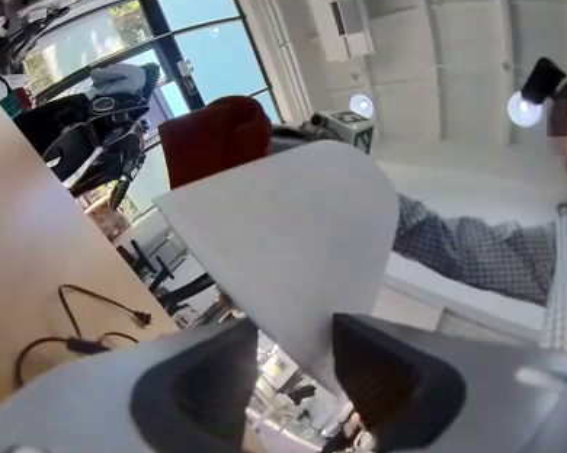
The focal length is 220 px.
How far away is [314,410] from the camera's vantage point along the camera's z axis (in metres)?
3.953

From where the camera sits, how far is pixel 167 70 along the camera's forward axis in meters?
2.808

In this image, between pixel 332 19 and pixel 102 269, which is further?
pixel 332 19

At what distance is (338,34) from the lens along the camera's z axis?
9.452 ft

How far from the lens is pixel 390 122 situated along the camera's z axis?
402.7 cm

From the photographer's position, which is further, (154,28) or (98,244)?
(154,28)

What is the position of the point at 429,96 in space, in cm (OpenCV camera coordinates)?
(269.1, -236.1, 315.6)

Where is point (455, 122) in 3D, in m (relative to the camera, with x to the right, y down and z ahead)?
(3.248, -1.915, 3.193)

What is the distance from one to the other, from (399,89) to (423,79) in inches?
20.40

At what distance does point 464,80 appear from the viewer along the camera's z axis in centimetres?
257.8

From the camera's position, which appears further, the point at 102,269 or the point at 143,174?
the point at 143,174

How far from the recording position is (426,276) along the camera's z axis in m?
2.163

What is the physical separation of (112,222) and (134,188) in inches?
27.95

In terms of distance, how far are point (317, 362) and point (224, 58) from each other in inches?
181.01

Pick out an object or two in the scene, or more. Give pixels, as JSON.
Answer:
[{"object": "thin black cord", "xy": [85, 343]}]

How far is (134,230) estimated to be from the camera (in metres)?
3.008

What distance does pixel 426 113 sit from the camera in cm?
340.9

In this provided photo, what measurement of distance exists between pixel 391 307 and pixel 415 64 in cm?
415.5
